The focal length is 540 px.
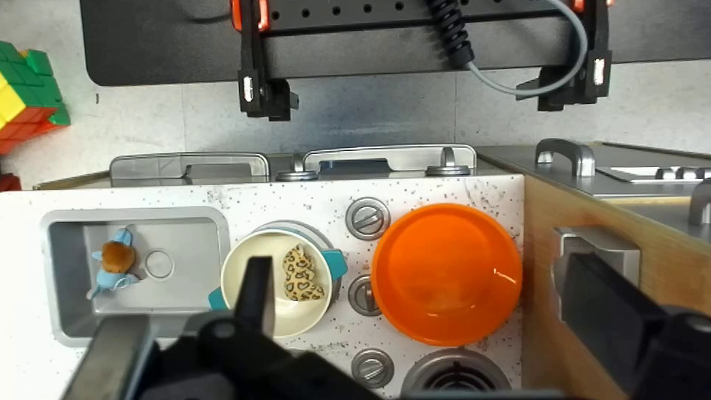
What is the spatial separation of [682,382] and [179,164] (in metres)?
0.74

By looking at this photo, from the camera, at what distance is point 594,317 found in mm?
147

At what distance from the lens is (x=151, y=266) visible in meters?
0.73

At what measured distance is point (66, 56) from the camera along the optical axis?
108.1 cm

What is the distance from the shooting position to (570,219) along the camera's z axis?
477 mm

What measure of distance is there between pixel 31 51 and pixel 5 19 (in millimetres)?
94

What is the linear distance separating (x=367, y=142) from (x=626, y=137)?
52.3cm

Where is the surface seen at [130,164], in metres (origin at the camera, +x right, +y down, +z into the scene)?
(-0.322, -0.051, 0.755)

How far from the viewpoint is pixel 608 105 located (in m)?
1.12

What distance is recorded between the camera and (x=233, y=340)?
0.11 m

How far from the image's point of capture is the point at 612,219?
39.2 cm

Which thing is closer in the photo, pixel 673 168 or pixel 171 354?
pixel 171 354

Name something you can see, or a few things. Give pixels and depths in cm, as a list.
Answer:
- sink (191,230): 72.1 cm
- black table (154,45): 45.0 cm

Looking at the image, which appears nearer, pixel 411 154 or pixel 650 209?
pixel 650 209

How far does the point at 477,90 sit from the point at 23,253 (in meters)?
0.87

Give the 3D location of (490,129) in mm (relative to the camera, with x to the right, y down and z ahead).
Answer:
(280, -147, 1140)

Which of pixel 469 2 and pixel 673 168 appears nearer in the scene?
pixel 469 2

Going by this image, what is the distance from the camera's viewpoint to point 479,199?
0.62 metres
